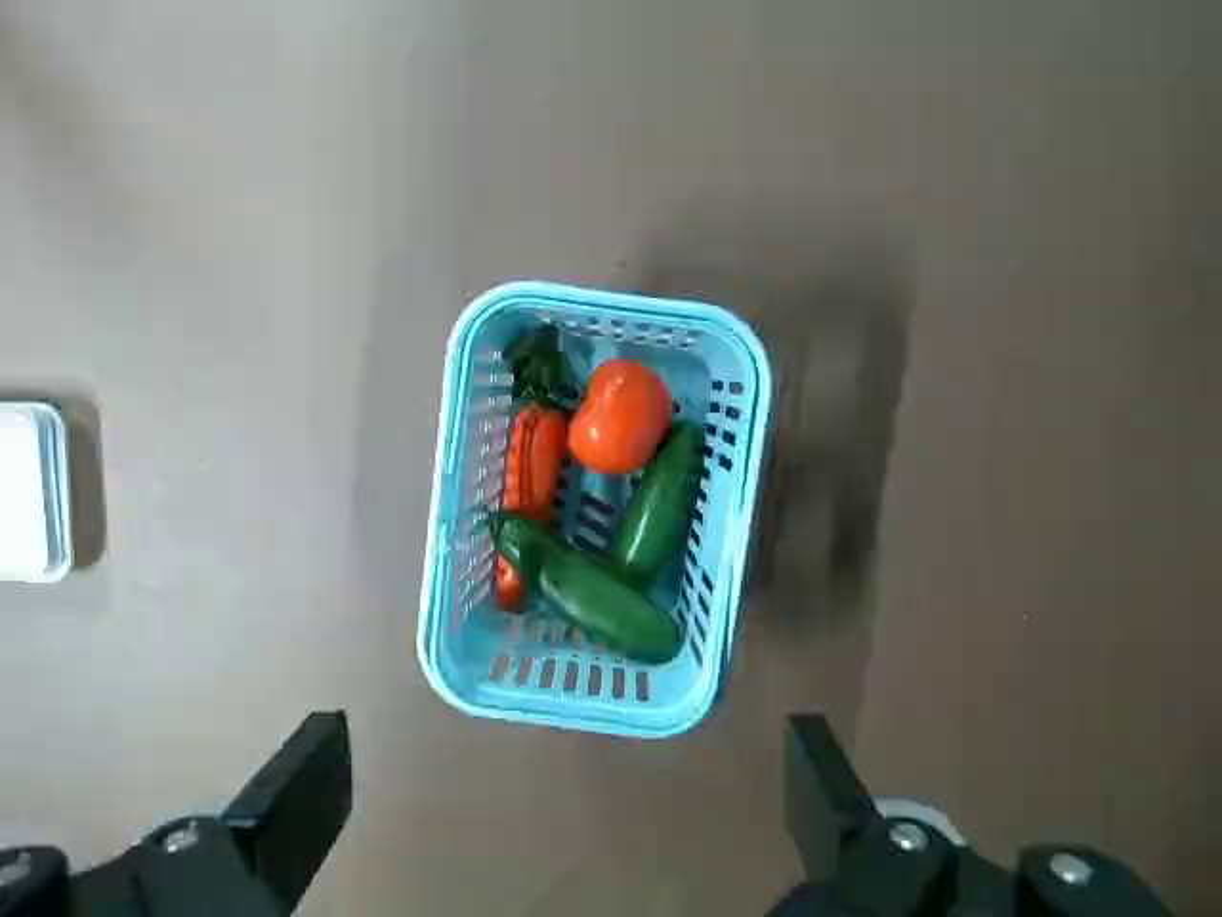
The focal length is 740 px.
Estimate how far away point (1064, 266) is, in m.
0.583
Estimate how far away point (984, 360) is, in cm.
59.3
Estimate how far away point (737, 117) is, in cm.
57.4
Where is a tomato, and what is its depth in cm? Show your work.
Pixel: (623, 417)
Edge pixels: (598, 473), (646, 367)
Span in pixels = sqrt((646 - 598)^2 + (473 - 367)^2) = 116 px
Actual span: about 8.5 cm
Depth = focal length * actual span / span in pixels = 740 * 8.5 / 116 = 54.2 cm
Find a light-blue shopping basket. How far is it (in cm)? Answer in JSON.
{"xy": [571, 702], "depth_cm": 47.7}
